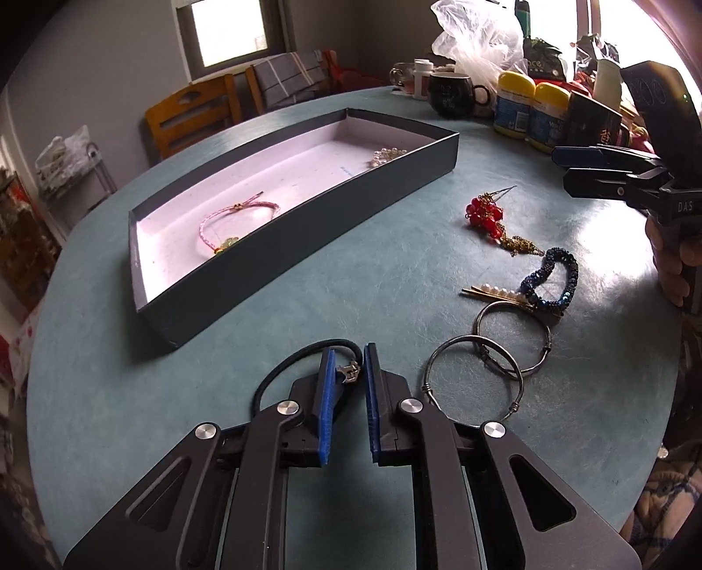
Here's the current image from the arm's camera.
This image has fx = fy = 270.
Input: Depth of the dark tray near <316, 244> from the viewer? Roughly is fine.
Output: 0.18 meters
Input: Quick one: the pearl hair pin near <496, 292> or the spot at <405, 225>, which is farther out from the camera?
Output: The spot at <405, 225>
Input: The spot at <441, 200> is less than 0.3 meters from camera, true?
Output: Yes
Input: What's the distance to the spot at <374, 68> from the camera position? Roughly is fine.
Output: 1.04 meters
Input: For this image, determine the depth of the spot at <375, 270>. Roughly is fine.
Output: 0.17 meters
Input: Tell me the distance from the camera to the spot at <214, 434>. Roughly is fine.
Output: 0.06 meters
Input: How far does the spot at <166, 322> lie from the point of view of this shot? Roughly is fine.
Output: 0.12 meters
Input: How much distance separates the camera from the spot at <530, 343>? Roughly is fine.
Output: 0.12 meters
